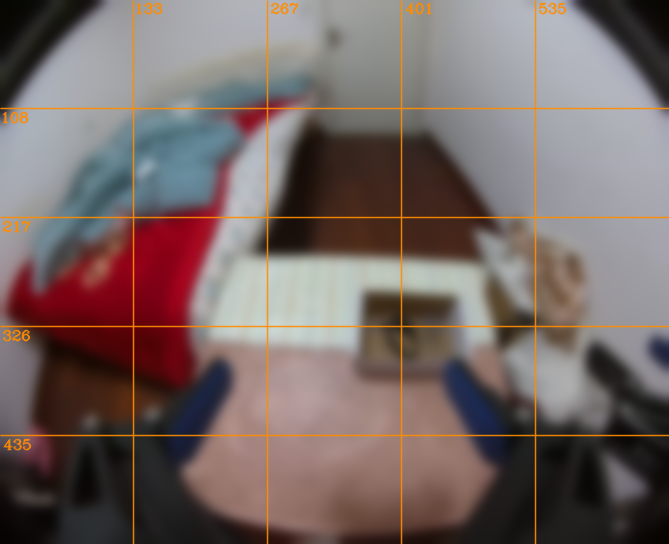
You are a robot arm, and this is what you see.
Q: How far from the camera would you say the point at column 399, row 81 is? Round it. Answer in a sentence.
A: From where the picture was taken, the point at column 399, row 81 is about 164 centimeters away.
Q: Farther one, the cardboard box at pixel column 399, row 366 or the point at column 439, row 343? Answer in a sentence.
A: Of the pair the cardboard box at pixel column 399, row 366 and the point at column 439, row 343, the one farther out is the point at column 439, row 343.
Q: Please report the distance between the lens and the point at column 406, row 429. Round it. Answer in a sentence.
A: The distance between the camera and the point at column 406, row 429 comes out to 35 centimeters.
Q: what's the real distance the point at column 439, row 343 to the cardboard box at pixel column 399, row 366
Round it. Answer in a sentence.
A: The vector from the point at column 439, row 343 to the cardboard box at pixel column 399, row 366 has a length of 11 centimeters.
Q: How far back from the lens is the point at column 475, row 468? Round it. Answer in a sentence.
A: The distance between the camera and the point at column 475, row 468 comes out to 29 centimeters.
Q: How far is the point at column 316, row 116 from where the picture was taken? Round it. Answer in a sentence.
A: The range from the camera to the point at column 316, row 116 is 195 centimeters.
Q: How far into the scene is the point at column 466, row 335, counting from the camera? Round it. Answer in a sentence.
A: From the lens, the point at column 466, row 335 is about 36 centimeters away.
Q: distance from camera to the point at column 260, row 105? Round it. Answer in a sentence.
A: Measured from the camera, the point at column 260, row 105 is 134 centimeters away.
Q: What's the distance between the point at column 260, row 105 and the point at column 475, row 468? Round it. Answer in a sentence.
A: From the point at column 260, row 105 to the point at column 475, row 468 it is 195 centimeters.
